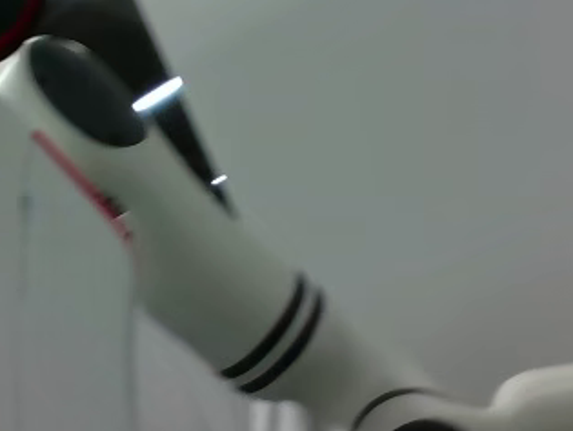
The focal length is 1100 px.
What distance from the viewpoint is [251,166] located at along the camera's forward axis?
835mm

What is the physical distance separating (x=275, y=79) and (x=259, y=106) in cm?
2.4

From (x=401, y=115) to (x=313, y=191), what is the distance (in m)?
0.086

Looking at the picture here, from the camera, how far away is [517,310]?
78.0cm

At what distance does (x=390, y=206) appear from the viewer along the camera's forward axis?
31.66 inches

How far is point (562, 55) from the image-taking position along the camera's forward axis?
766 mm

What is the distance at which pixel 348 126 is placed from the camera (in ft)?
2.661

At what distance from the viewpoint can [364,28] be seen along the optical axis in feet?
2.636

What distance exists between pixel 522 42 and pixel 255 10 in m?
0.197

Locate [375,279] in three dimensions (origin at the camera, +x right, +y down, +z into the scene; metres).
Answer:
(0.065, 0.046, 0.811)

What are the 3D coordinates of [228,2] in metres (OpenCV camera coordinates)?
(-0.044, -0.163, 0.835)

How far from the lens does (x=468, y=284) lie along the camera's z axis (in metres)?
0.789

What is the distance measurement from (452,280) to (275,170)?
0.502ft

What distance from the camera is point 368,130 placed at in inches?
31.77

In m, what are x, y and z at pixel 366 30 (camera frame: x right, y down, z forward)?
(0.058, -0.135, 0.803)

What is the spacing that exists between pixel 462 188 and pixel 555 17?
0.132 m

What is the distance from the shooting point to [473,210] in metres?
0.787

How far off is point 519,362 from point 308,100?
238mm
